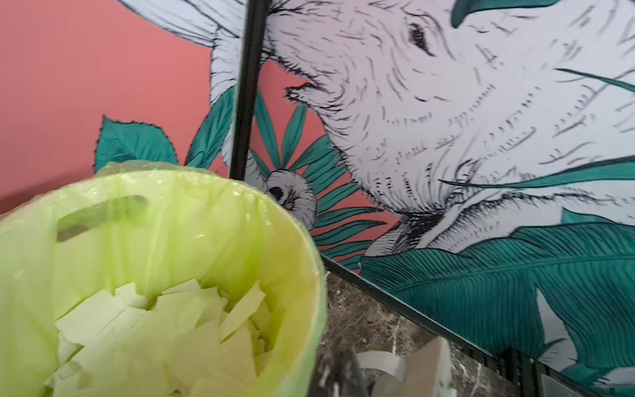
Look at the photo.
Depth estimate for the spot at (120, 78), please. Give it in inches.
Somewhere near 18.6 in.

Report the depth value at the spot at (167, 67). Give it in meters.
About 0.530 m.

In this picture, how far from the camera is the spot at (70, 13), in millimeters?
It's about 386 mm away.

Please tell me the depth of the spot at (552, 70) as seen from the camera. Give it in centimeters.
I'd say 44.1 cm.

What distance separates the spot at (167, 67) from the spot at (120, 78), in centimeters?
About 8.1 cm apart.

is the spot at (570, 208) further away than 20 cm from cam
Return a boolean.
True

